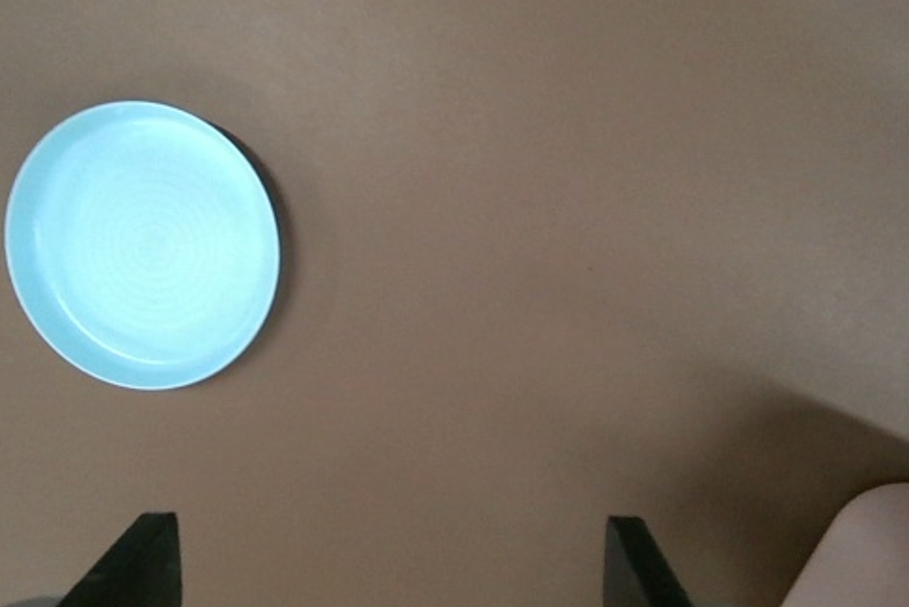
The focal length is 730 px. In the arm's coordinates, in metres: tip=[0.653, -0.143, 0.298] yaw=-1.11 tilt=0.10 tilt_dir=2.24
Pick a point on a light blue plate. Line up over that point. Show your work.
Light blue plate: pixel (142, 251)
Going straight down, the gripper lands at: (466, 328)
Gap right in the image ≈ -0.213 m
Gap up in the image ≈ 0.052 m
Image right, in the arm's axes = (cos(yaw), sin(yaw)) = (cos(-1.11), sin(-1.11)) = (0.445, -0.896)
Image up, in the arm's axes = (-sin(yaw), cos(yaw)) = (0.896, 0.445)
Move = gap right * image right + gap up * image up = -0.213 * (0.445, -0.896) + 0.052 * (0.896, 0.445) = (-0.048, 0.214) m
Target = tip + move = (0.653, -0.143) + (-0.048, 0.214) = (0.605, 0.071) m
Length of the move = sqrt((-0.048)^2 + 0.214^2) = 0.219 m
Lined up before the move (within 0.02 m)? 0.219 >= 0.02, so no
